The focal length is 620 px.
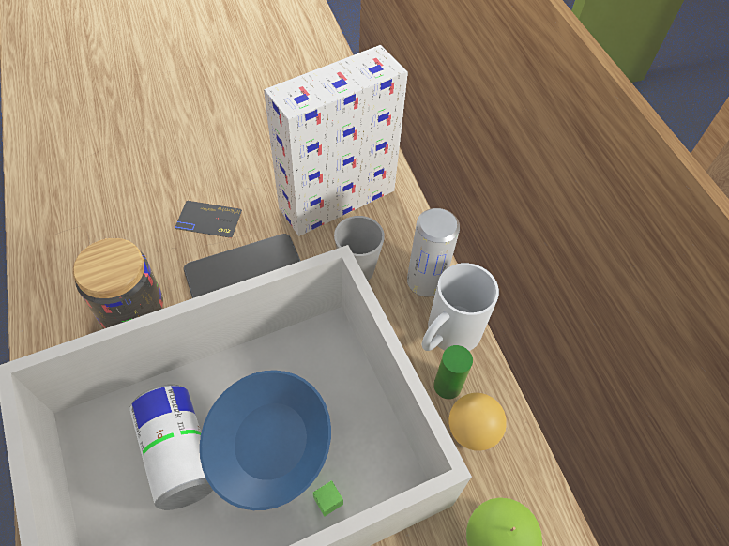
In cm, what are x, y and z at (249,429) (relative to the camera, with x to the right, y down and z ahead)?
(-12.8, 17.3, 68.7)

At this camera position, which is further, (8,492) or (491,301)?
(8,492)

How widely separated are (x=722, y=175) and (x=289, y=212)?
4.617 feet

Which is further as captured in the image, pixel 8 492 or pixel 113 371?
pixel 8 492

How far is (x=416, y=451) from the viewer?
719 mm

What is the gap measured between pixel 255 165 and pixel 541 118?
503 mm

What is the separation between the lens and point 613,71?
88.5 centimetres

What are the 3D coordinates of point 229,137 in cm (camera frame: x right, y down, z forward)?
(-21.8, -21.9, 100.4)

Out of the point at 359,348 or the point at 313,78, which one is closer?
the point at 313,78

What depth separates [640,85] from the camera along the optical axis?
2297 millimetres

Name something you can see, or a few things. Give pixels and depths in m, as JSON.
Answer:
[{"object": "box", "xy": [336, 137], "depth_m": 0.783}, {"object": "can", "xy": [432, 250], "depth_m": 0.756}, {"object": "cup", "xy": [361, 241], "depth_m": 0.855}, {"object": "block", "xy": [327, 498], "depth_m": 0.675}]

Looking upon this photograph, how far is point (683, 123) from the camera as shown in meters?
2.194

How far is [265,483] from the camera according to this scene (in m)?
0.653

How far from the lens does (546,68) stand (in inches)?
40.60

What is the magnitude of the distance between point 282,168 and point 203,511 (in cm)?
42.7

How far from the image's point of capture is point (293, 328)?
0.815 metres

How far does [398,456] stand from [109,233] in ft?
1.690

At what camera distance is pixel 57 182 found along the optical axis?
94.0cm
